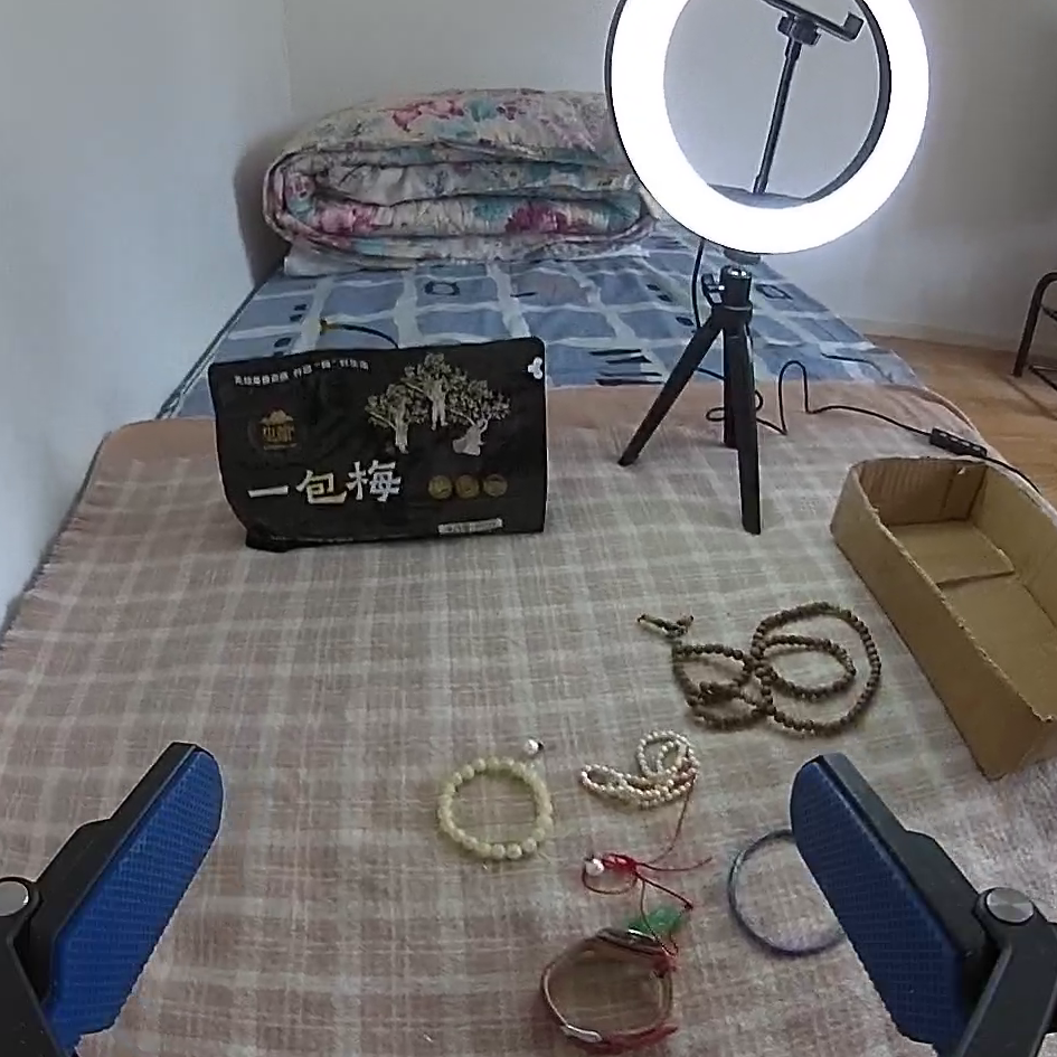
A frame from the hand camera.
Relative to the camera, the brown-and-red wristband sits at a depth of 25.9 cm.
The black pouch is at a depth of 47.9 cm.
A ruler laid along the black pouch would read about 23.6 cm.
The vector from the brown-and-red wristband seen at (610, 994) to the black pouch seen at (383, 446) has a length of 37.4 cm.
